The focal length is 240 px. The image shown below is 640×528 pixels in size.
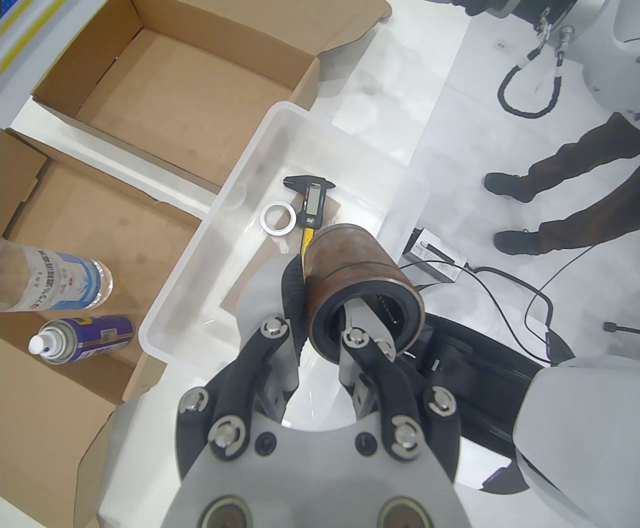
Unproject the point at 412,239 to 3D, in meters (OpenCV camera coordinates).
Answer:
(0.428, -0.154, 1.051)

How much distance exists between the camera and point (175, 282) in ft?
0.756

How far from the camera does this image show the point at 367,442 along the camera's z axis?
60 mm

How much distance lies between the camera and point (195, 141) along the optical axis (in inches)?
13.40

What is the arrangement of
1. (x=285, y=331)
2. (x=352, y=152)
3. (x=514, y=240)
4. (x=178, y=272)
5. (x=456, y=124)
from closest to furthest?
(x=285, y=331) → (x=178, y=272) → (x=352, y=152) → (x=514, y=240) → (x=456, y=124)

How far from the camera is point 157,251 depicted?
0.321 meters

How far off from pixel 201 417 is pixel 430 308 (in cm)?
80.4

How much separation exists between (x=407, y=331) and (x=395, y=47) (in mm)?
507

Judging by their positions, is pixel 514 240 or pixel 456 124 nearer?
pixel 514 240

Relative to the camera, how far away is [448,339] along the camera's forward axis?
819mm

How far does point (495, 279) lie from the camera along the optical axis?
109.4cm

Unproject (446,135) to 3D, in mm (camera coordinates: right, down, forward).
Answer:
(662, -704, 1174)

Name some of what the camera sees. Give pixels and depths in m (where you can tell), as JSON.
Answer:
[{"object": "purple spray can", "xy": [82, 338], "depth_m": 0.223}, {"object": "clear plastic bin", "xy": [174, 295]}, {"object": "rusty brown metal sleeve", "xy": [349, 269], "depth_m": 0.111}, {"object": "digital caliper", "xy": [313, 203], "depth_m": 0.330}, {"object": "silver ring", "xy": [277, 218]}, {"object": "clear bottle", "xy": [50, 280]}]

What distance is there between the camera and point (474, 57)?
1239mm

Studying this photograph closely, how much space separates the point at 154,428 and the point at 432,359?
2.667 feet

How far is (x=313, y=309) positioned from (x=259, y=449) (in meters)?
0.060

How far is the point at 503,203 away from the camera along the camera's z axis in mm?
1157

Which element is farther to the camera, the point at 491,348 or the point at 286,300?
the point at 491,348
